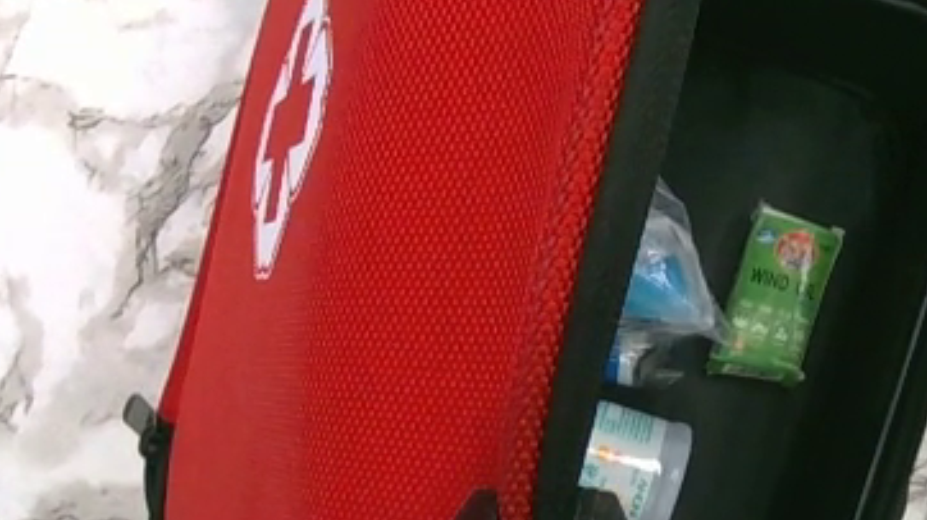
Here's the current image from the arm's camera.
- medicine kit position in the image: (428,147)
- green sachet in view: yep
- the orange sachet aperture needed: not in view
- white bottle position in the image: (638,470)
